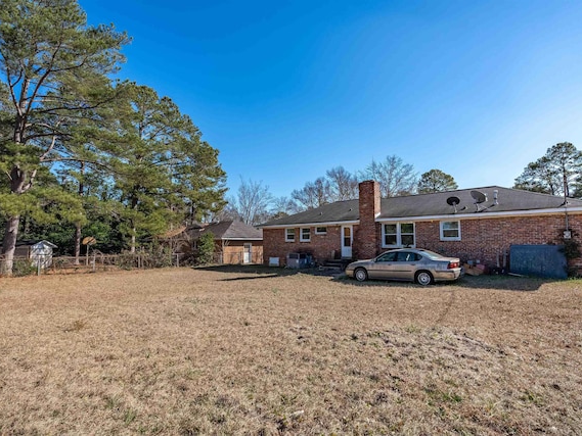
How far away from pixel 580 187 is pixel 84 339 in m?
46.2

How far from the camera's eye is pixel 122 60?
54.5 ft

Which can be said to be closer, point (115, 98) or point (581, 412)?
point (581, 412)

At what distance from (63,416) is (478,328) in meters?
6.40

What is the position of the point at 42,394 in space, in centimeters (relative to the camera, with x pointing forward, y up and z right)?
(339, -205, -289)

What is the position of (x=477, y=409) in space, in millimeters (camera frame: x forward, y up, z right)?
(2998, -1901, 1838)

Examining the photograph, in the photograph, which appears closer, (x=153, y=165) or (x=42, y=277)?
(x=42, y=277)

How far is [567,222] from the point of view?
459 inches

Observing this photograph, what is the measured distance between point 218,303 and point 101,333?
119 inches

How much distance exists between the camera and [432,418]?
113 inches

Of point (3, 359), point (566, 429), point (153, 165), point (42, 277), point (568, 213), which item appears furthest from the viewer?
point (153, 165)

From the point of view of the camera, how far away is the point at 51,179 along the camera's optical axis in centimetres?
1872

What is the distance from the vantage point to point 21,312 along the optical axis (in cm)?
756

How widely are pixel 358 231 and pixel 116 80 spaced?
52.0 ft

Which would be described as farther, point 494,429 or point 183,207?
point 183,207

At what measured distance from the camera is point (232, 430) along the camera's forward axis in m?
2.72

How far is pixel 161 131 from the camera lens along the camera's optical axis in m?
25.0

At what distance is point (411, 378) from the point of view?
12.2 ft

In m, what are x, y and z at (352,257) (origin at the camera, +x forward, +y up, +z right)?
(16.39, -2.18, 3.34)

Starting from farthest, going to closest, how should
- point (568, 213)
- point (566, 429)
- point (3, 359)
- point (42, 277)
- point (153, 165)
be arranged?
point (153, 165)
point (42, 277)
point (568, 213)
point (3, 359)
point (566, 429)

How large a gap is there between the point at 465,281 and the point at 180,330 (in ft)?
33.9

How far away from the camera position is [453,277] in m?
10.6

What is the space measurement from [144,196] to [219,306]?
15636 mm
